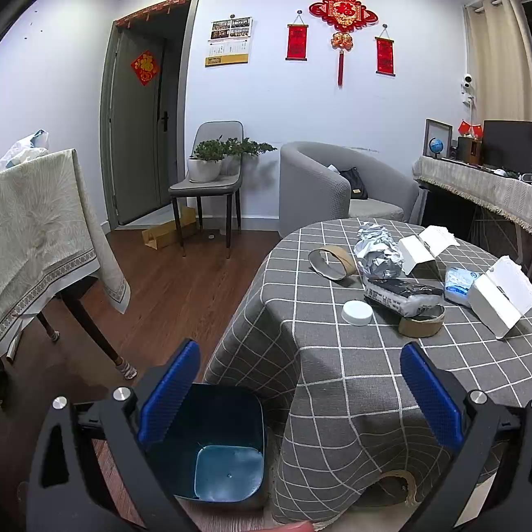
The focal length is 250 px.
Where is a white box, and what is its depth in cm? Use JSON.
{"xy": [501, 294], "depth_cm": 22.3}
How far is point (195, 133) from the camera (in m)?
1.511
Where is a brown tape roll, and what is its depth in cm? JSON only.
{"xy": [317, 263], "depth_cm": 33.2}
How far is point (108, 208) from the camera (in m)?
1.758
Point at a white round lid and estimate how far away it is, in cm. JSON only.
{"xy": [356, 313], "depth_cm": 23.8}
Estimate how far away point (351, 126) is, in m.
1.508
